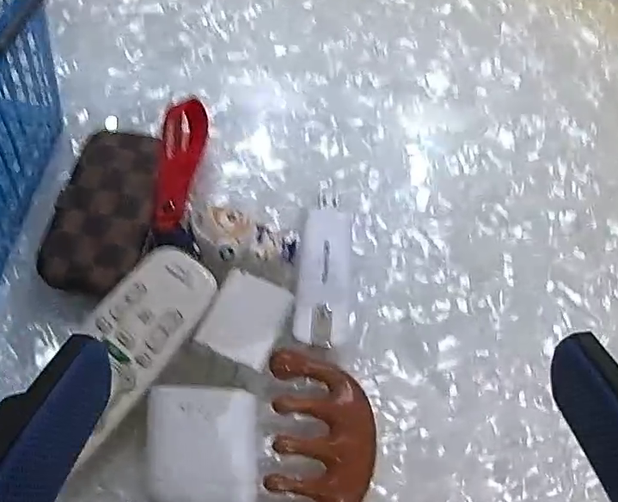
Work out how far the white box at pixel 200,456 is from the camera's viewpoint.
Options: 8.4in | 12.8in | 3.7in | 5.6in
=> 8.4in
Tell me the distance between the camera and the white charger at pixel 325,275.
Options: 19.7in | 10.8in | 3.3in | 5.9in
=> 10.8in
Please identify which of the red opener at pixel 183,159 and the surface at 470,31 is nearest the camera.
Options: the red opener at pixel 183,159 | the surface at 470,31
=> the red opener at pixel 183,159
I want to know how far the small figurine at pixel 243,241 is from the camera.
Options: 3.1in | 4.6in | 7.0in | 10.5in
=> 10.5in
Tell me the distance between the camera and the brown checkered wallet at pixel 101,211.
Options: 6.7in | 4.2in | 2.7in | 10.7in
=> 10.7in
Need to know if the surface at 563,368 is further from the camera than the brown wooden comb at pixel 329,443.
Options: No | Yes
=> No
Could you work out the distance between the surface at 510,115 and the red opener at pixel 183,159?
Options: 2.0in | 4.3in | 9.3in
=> 9.3in
